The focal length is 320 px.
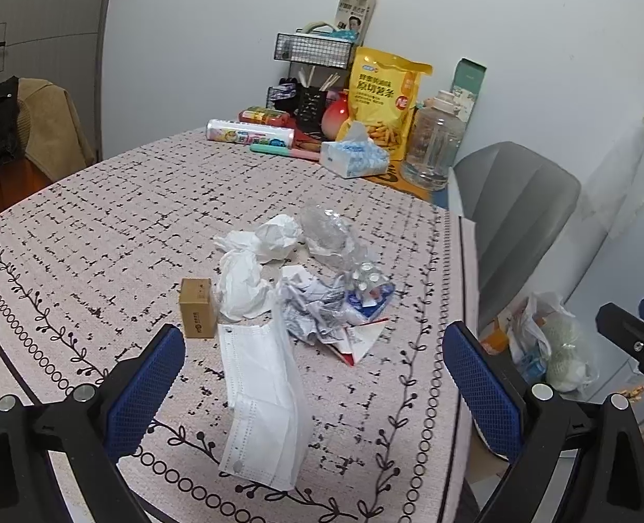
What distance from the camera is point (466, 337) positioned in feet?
0.328

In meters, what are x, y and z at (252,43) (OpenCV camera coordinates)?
(-0.267, -0.845, 1.019)

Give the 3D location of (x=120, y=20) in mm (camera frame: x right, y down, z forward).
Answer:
(-1084, -1274, 1083)

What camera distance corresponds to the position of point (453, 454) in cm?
22.3

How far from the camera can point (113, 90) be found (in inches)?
52.43

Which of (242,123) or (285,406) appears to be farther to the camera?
(242,123)

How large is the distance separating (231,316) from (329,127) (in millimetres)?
690

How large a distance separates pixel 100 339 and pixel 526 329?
46.66 inches

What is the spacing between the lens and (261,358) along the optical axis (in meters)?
0.263

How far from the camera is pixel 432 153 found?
661 mm

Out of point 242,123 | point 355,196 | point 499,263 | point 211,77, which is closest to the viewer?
point 355,196

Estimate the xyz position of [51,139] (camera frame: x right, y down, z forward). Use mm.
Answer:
(-624, -267, 498)

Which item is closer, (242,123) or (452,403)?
(452,403)

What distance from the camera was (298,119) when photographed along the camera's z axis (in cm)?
94.2

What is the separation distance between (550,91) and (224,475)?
4.061 ft

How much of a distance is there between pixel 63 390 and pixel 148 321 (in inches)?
4.34

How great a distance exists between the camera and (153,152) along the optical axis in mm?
573

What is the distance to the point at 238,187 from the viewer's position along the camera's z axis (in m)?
0.515

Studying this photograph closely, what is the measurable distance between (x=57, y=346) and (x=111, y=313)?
0.223 feet

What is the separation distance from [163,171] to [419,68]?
627 millimetres

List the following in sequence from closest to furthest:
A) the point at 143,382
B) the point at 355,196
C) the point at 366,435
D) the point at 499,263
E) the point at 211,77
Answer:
the point at 143,382 → the point at 366,435 → the point at 355,196 → the point at 499,263 → the point at 211,77

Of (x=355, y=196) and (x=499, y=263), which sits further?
(x=499, y=263)

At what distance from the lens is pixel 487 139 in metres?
0.936
